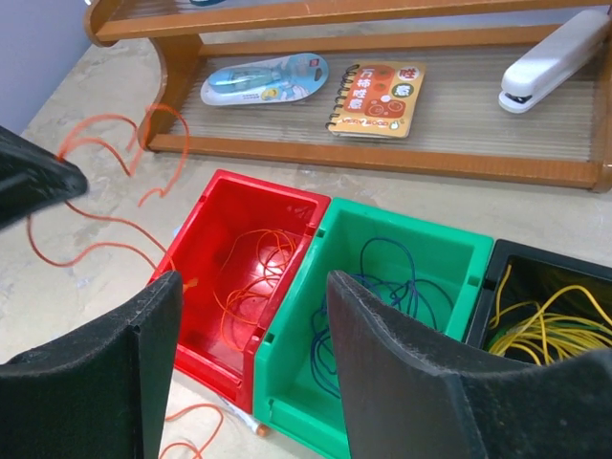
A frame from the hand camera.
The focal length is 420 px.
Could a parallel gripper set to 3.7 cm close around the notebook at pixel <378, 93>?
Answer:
Nope
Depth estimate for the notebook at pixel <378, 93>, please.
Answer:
That's 17.3 in.
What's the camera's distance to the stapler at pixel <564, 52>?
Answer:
It's 14.0 in away.
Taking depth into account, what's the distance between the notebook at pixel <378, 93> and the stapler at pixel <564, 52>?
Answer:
Just about 6.4 in.
